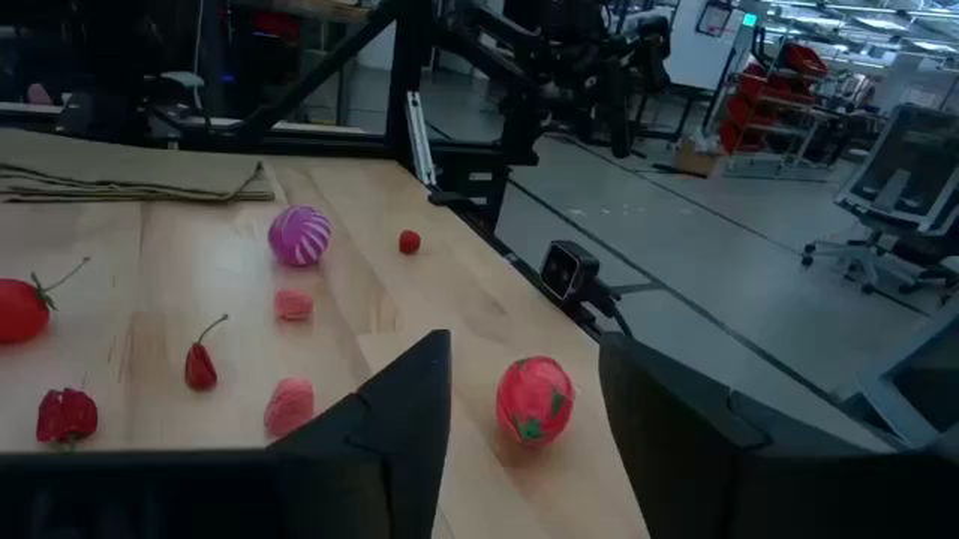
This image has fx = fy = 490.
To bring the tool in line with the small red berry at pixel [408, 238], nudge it left.
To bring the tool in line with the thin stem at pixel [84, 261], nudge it left.
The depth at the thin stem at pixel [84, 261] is 37.5 cm.
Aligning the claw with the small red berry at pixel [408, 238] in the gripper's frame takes 8.9 cm to the left and 8.2 cm down.
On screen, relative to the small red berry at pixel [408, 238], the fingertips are lower.
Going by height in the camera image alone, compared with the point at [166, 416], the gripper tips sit higher.
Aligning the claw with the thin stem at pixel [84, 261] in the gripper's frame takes 32.2 cm to the left and 6.3 cm down.
